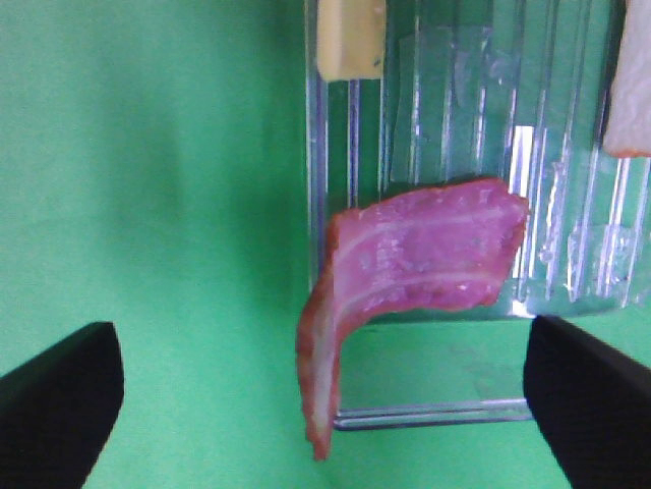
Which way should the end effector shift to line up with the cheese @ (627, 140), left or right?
Right

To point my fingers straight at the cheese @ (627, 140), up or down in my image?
Up

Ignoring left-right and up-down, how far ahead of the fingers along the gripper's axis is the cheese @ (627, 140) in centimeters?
5.9 centimetres

